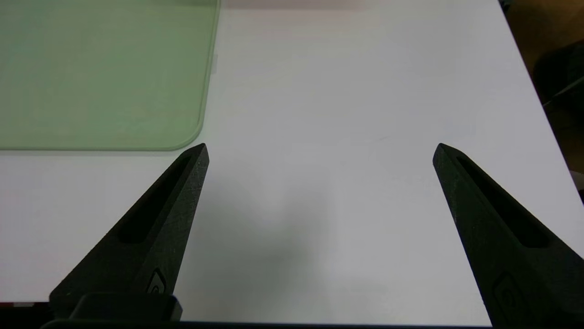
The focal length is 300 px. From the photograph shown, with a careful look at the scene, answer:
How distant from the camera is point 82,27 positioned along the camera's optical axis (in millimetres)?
377

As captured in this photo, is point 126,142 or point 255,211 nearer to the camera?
point 255,211

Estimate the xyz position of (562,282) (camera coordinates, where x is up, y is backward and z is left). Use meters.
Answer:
(-0.025, -0.063, -0.058)

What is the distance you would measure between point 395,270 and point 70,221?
311 mm

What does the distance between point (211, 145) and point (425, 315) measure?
0.26m

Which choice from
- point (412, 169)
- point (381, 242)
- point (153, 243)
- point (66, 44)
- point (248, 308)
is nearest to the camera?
point (153, 243)

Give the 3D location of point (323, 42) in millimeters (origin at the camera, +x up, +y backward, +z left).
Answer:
(159, -379, -37)

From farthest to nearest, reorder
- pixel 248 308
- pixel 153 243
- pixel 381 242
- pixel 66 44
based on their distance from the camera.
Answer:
1. pixel 66 44
2. pixel 381 242
3. pixel 248 308
4. pixel 153 243

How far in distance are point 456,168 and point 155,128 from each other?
12.03 inches

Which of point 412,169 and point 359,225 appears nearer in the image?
point 359,225

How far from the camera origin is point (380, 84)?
1.161 ft

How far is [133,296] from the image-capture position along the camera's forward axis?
0.06 meters

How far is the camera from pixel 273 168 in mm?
308

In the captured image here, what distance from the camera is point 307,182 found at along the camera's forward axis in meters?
0.30

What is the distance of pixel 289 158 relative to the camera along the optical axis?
31.3 cm

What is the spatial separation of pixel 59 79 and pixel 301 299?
36.7 cm

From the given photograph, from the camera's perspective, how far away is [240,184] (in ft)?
0.99

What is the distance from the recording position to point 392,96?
0.35 metres

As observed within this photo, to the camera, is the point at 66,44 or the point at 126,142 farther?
the point at 66,44

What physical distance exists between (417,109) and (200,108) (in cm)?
24.7

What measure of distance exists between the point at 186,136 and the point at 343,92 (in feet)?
0.60

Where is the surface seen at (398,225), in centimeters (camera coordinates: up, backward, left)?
(-5.7, -28.8, -10.2)

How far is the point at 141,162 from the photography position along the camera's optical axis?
30.7 centimetres
